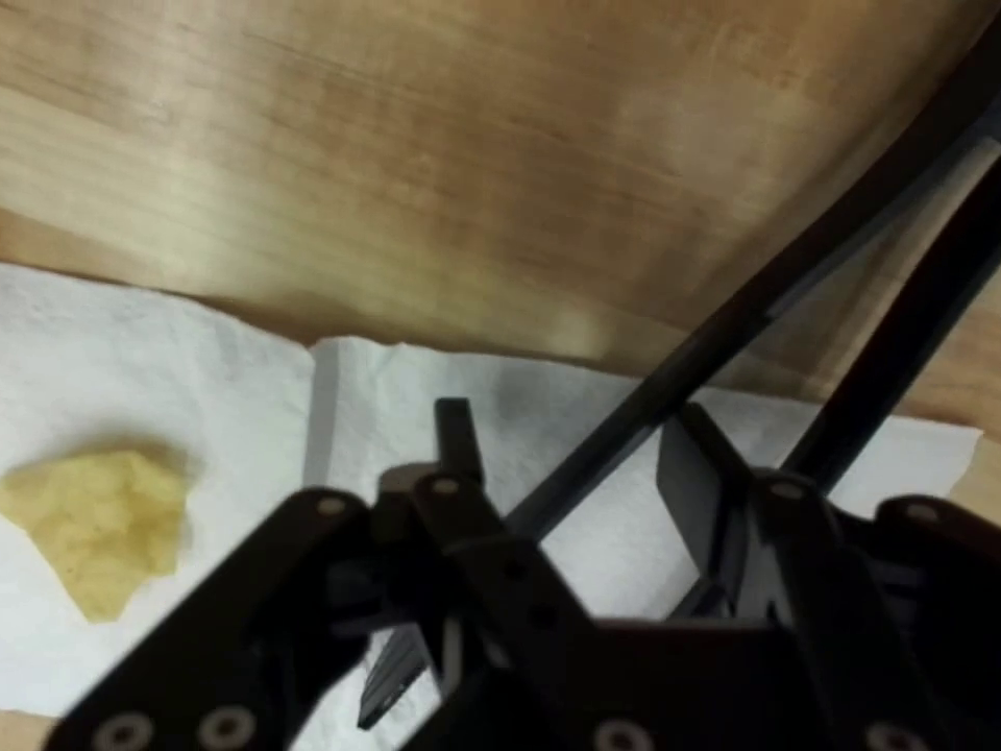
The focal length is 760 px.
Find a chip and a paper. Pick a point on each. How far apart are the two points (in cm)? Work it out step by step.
Chip: pixel (103, 526), depth ≈ 19.7 cm
Paper: pixel (245, 439), depth ≈ 19.1 cm
Offset in the image plane ≈ 4.4 cm
Depth offset = 19.7 − 19.1 = 0.6 cm
Straight-line distance = √(offset in the image plane² + depth offset²) = √(4.4² + 0.6²) = 4.4 cm
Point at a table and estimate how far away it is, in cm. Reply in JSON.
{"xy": [392, 188], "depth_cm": 16.4}
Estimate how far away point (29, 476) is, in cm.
19.8
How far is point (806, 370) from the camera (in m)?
0.17
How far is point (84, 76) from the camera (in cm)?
16.0
